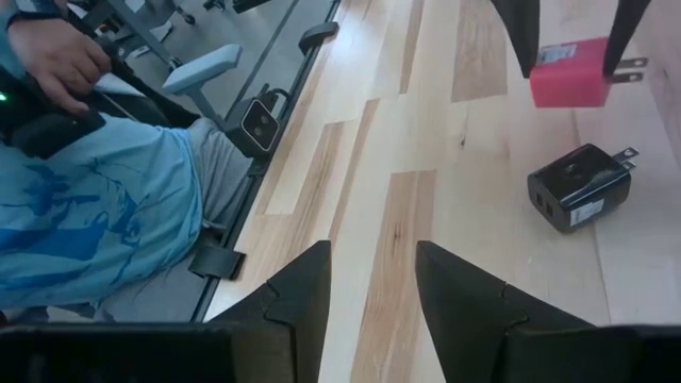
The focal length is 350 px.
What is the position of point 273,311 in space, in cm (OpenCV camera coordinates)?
(-1.2, 2.1, 6.2)

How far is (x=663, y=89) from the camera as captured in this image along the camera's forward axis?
22.9cm

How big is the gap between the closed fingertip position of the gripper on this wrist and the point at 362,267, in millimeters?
145

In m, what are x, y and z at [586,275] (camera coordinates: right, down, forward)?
(0.134, 0.044, 0.187)

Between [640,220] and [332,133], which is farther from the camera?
[332,133]

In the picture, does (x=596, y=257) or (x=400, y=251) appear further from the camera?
(x=400, y=251)

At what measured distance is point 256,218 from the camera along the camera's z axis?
1.080 feet

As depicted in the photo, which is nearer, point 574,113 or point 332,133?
point 574,113

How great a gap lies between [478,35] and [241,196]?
0.294 meters

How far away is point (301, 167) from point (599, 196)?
0.791 feet

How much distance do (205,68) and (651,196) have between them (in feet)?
2.825

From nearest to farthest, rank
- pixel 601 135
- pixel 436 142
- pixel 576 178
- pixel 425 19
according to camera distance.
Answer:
pixel 576 178, pixel 601 135, pixel 436 142, pixel 425 19

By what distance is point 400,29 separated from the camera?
1.359 feet

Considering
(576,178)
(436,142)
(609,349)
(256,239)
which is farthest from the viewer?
(256,239)

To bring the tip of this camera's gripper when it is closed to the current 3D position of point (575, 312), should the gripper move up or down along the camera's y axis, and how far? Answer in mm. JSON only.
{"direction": "down", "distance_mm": 43}

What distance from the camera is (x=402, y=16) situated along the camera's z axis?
1.412ft

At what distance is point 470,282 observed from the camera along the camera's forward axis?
7.6 centimetres

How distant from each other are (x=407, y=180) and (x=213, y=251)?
0.182 m

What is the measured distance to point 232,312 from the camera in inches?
2.44

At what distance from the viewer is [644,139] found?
0.705ft

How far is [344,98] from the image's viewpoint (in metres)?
0.382

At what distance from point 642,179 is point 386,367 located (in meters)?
0.188

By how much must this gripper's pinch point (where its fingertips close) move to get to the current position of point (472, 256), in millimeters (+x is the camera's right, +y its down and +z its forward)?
(73, 21, 111)

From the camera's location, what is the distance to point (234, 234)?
13.00 inches

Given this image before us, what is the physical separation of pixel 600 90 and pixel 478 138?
3.30 inches

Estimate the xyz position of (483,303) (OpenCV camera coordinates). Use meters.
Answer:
(0.027, 0.021, 0.066)

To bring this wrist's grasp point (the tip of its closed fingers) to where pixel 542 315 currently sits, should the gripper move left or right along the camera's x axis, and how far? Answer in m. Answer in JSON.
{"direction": "right", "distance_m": 0.025}
